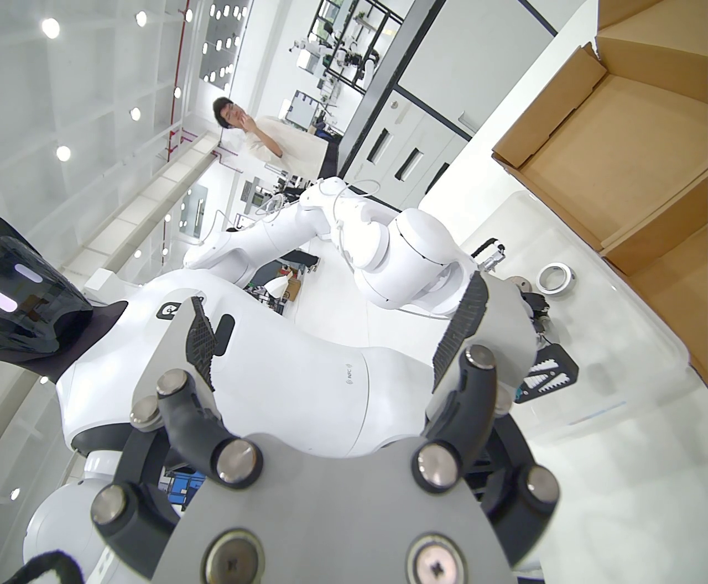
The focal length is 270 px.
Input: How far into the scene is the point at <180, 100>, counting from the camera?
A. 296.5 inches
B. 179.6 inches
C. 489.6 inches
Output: B.
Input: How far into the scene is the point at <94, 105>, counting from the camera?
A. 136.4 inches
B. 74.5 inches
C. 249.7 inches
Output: A.
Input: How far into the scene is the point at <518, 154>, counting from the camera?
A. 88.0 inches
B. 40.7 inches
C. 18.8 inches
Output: C.
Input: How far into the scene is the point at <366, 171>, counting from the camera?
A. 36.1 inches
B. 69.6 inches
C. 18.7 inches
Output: A.
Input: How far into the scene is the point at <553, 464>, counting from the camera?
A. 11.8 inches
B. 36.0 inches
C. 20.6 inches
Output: A.
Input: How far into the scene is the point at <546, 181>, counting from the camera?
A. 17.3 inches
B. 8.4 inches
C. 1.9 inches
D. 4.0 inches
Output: A.
